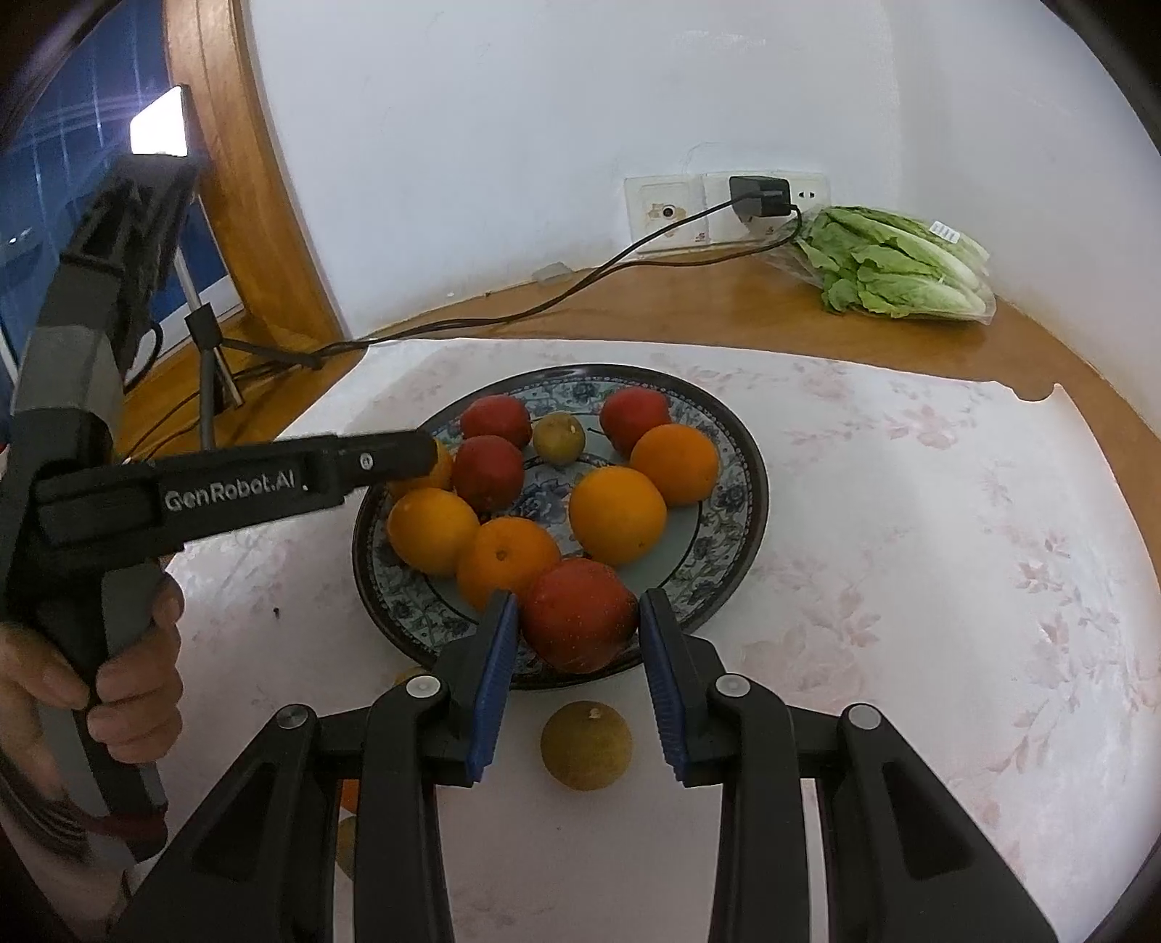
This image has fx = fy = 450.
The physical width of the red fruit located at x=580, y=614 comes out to 2.9 cm.
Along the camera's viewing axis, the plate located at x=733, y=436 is 18.4 cm out.
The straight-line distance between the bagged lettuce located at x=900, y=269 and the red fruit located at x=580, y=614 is 37.4 cm.
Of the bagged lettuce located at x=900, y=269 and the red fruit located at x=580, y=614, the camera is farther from the bagged lettuce.
